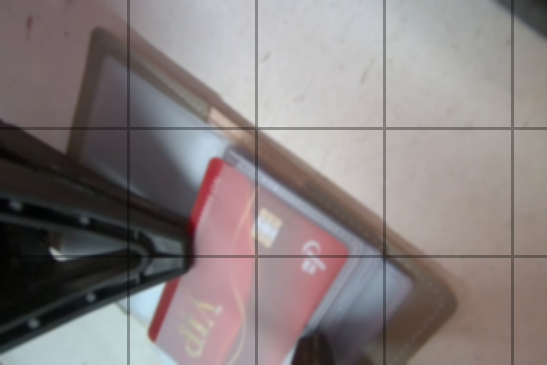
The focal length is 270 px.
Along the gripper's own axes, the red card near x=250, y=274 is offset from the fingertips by 0.021 m to the left, 0.022 m up and 0.013 m forward.
